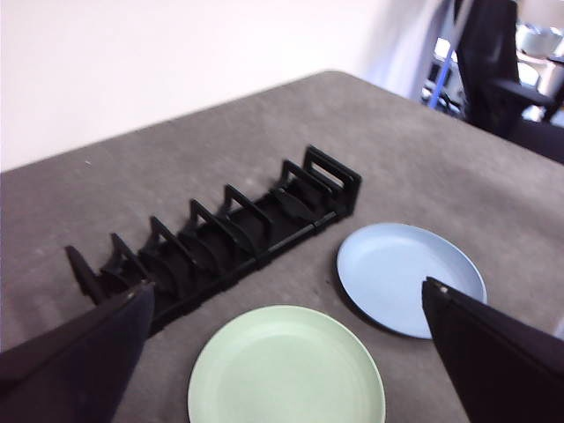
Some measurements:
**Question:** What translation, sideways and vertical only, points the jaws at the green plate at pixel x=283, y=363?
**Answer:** Translate 0.3 inches left and 9.9 inches down.

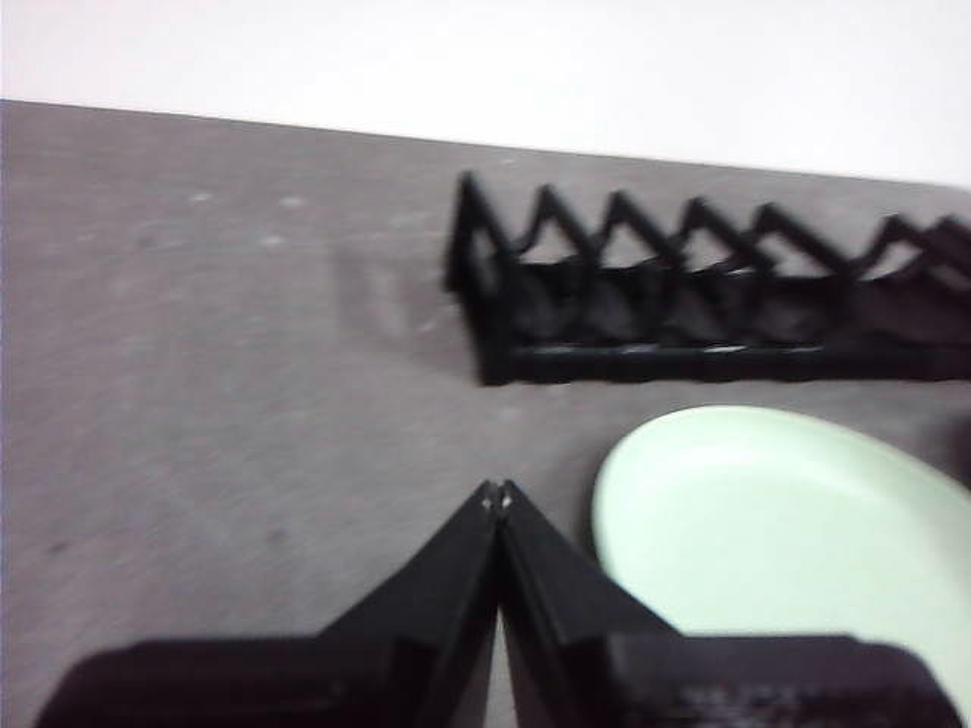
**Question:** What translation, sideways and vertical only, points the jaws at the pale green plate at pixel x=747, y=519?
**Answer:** Translate 4.5 inches right and 4.2 inches down.

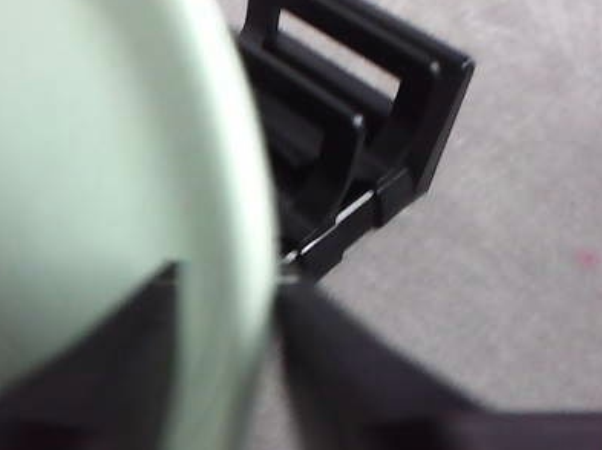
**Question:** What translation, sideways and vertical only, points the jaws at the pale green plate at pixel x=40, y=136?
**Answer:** Translate 1.7 inches left and 0.6 inches up.

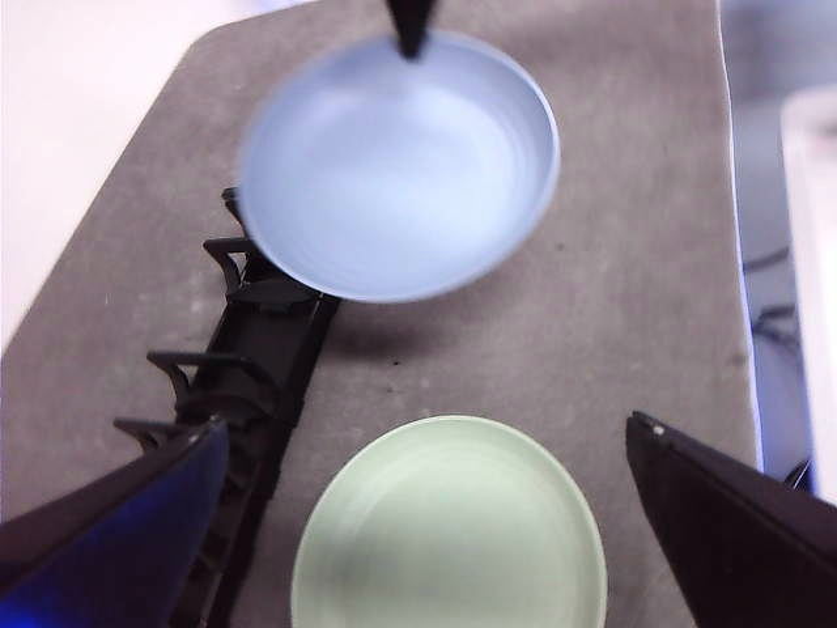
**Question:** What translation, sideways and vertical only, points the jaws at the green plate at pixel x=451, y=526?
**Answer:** Translate 0.6 inches right and 7.8 inches down.

